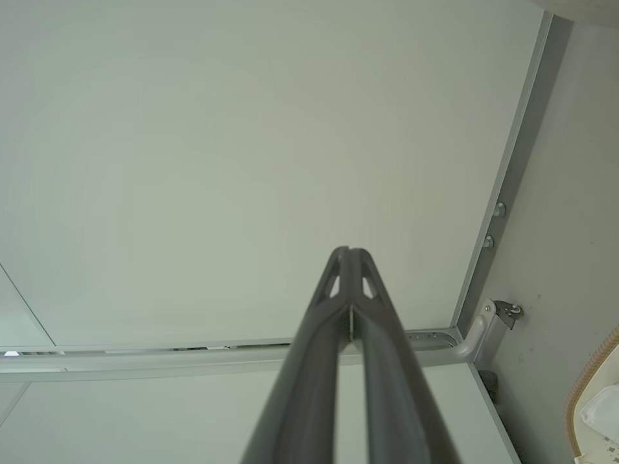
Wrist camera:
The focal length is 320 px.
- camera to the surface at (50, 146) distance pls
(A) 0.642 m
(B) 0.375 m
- A
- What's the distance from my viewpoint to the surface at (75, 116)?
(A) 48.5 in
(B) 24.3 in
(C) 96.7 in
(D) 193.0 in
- B
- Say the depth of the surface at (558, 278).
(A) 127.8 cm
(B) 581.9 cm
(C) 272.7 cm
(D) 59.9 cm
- D
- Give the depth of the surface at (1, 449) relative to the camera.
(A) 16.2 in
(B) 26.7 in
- B
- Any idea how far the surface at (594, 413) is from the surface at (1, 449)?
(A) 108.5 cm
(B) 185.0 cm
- A
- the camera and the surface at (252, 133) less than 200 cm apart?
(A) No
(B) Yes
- B
